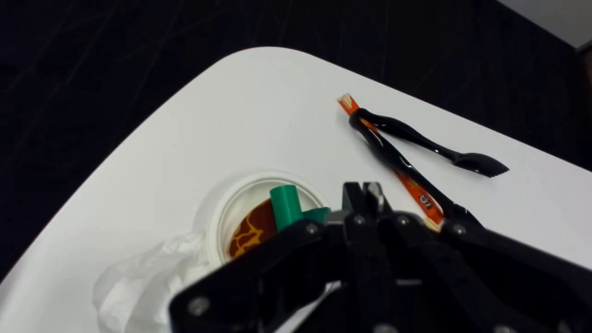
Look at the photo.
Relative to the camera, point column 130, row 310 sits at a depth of 23.9 cm.
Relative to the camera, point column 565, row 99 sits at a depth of 257.1 cm.
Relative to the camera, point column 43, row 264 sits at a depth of 28.4 cm.
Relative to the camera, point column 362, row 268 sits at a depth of 9.3 cm.
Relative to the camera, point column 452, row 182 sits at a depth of 53.5 cm.
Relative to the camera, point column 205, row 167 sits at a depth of 37.5 cm.
